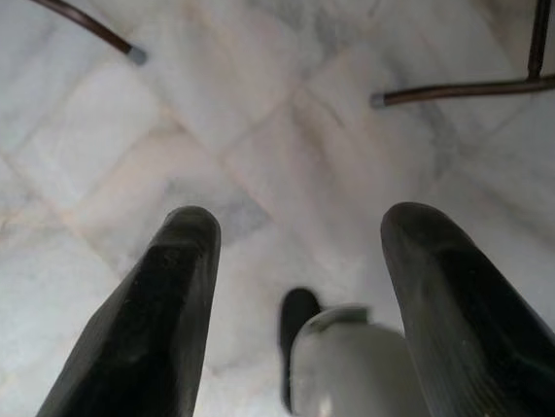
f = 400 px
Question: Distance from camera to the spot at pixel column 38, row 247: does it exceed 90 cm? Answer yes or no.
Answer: no

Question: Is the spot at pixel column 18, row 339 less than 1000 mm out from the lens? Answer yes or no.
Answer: yes

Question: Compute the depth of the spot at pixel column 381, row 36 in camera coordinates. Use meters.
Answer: 0.693 m

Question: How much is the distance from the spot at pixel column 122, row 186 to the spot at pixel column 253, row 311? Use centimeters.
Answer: 29.6 cm

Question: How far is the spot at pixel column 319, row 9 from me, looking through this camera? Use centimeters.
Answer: 69.2 cm

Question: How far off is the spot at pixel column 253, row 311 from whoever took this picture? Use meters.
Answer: 0.633 m

